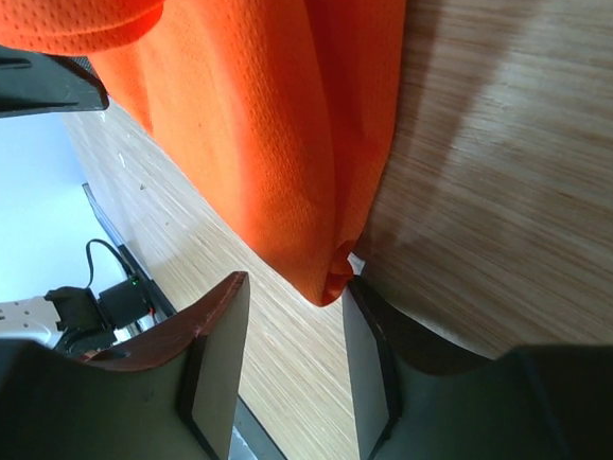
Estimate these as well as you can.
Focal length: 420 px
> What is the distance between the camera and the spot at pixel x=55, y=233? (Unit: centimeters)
about 81.3 centimeters
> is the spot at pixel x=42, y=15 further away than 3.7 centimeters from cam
yep
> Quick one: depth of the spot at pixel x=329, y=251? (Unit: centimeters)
about 12.0 centimeters
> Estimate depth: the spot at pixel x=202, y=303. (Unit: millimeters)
about 107 millimeters
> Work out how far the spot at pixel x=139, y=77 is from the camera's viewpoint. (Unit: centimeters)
about 16.8 centimeters
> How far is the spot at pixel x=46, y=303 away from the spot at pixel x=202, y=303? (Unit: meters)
about 0.532 meters
